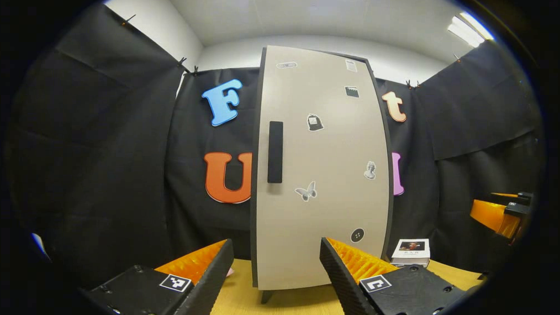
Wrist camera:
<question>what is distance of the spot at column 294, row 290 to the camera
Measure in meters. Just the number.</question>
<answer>0.460</answer>
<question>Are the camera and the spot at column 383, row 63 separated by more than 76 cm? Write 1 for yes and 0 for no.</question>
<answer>1</answer>
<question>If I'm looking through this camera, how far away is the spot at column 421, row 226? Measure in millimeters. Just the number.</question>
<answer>788</answer>
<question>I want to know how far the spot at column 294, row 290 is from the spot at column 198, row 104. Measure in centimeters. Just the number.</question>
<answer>124.6</answer>
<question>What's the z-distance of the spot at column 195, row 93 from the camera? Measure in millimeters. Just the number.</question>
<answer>1049</answer>
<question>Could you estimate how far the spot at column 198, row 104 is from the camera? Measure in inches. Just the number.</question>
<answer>40.5</answer>
